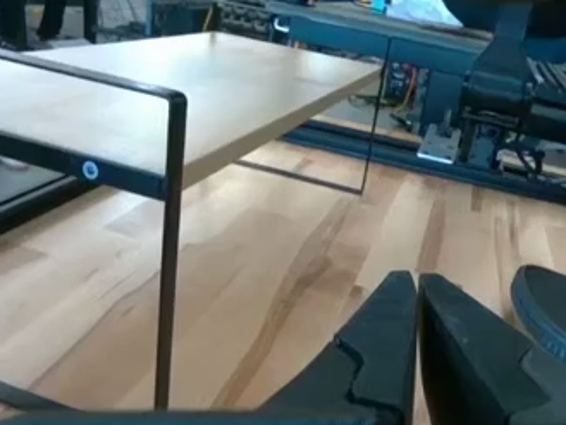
How far off is the surface at (159,184) from whoever took this picture, in centimetres?
It's roughly 25.0 cm from the lens.
Range to the surface at (207,344), in centimetres?
Looks like 39.5 cm.
quick check: the surface at (31,198) or the surface at (518,109) closer to cam?
The surface at (31,198) is nearer.
What's the extra depth of the surface at (406,229) beyond the surface at (553,291), in centimetres?
It's 14.0 cm deeper.
I'm wondering how far the surface at (518,109) is from the surface at (227,252). Use centimetres.
42.9 cm
how far between the surface at (406,229) and the surface at (159,184)
Use centimetres.
I'd say 37.7 cm.
